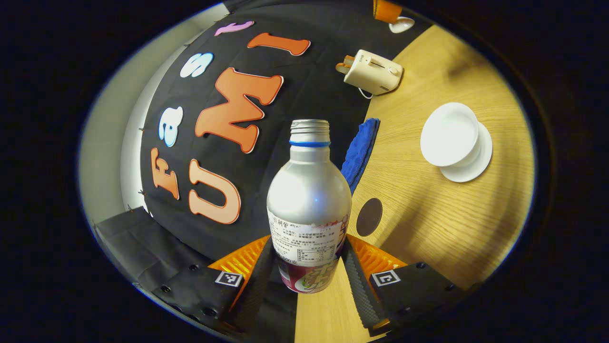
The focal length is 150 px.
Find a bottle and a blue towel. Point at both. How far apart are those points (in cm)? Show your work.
Bottle: at (309, 193), depth ≈ 8.7 cm
Blue towel: at (360, 148), depth ≈ 44.4 cm
Gap across the image ≈ 20.1 cm
Depth gap = 44.4 - 8.7 = 35.7 cm
Straight-line distance = sqrt(gap across the image^2 + depth gap^2) = sqrt(20.1^2 + 35.7^2) = 41.0 cm
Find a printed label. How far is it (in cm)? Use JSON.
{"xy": [307, 244], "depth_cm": 9.0}
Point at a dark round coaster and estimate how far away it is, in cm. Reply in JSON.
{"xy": [368, 218], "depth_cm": 29.5}
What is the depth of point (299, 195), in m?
0.088
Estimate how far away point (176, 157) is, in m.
0.552
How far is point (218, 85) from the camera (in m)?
0.464
